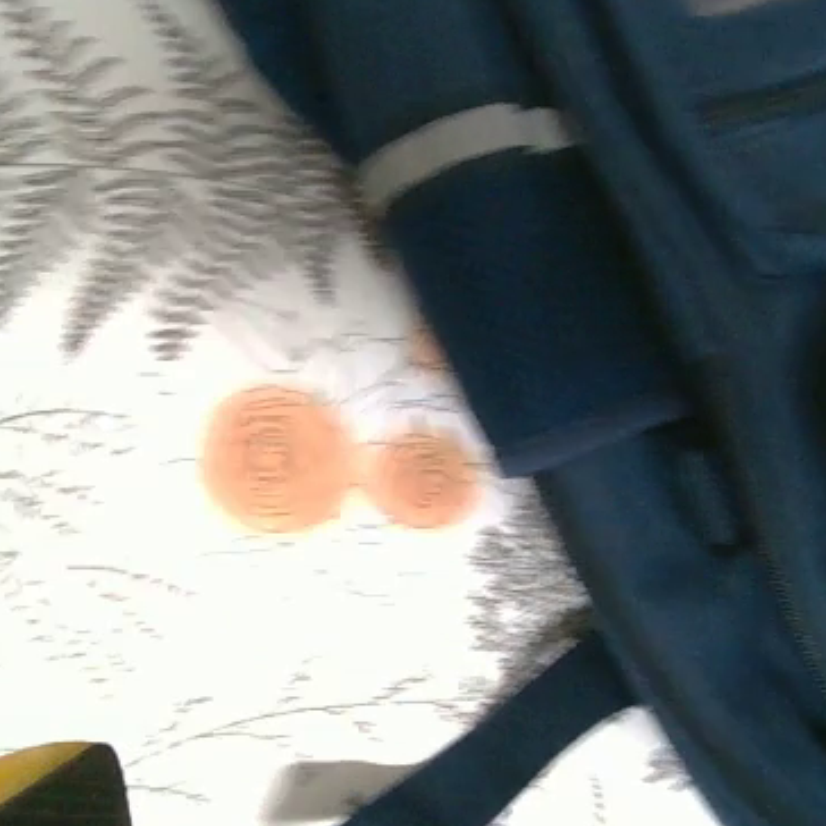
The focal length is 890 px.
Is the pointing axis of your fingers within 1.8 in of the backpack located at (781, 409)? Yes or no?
no
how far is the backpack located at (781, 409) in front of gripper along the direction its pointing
4.7 in
